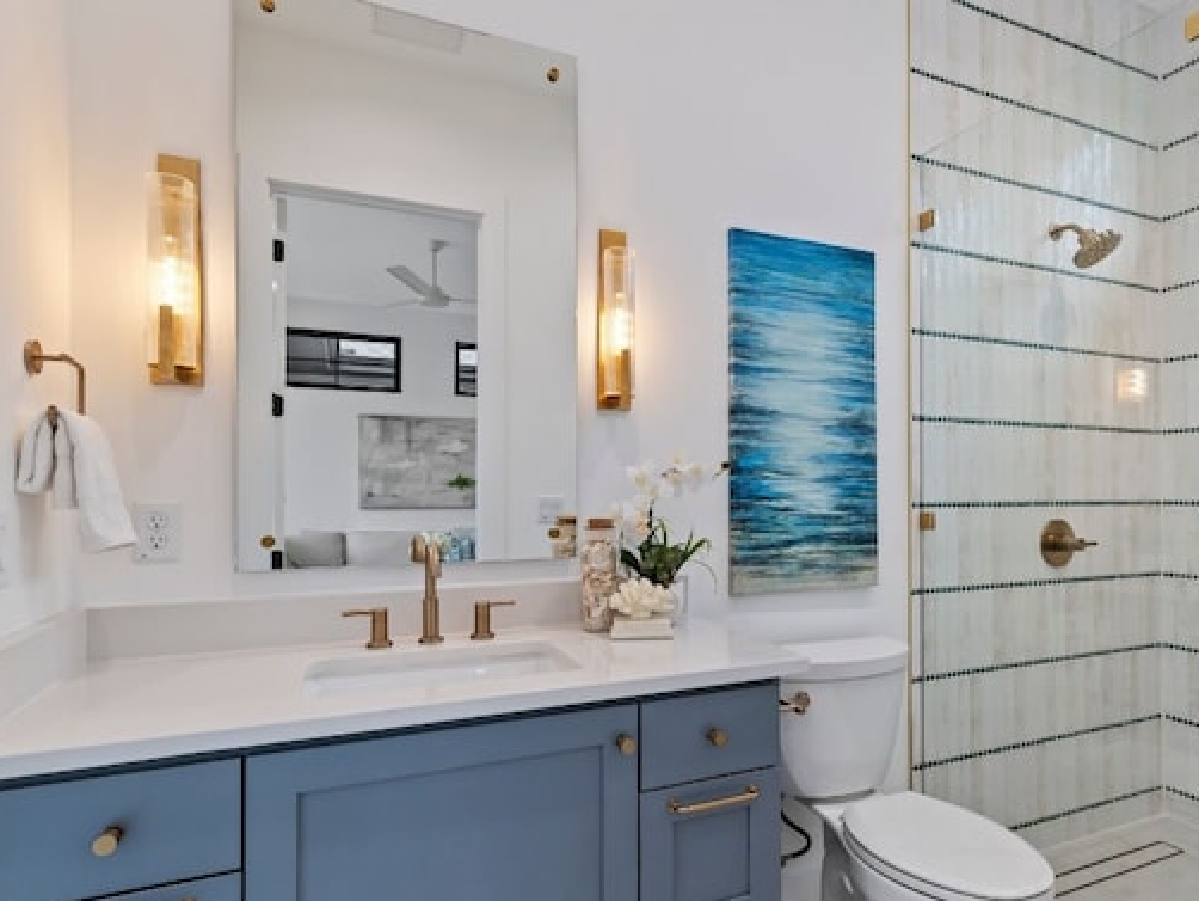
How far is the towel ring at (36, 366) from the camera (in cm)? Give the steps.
Opposite edges: (23, 344), (87, 394)
Real size: about 12.8 cm
Size in pixels = sqrt((87 - 23)^2 + (394 - 344)^2) = 81 px
Focal length: about 770 px
Depth = focal length * real size / size in pixels = 770 * 12.8 / 81 = 121.7 cm
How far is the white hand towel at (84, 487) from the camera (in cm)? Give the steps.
Opposite edges: (50, 405), (92, 551)
Real size: about 23.5 cm
Size in pixels = sqrt((92 - 50)^2 + (551 - 405)^2) = 152 px
Depth = focal length * real size / size in pixels = 770 * 23.5 / 152 = 119.0 cm
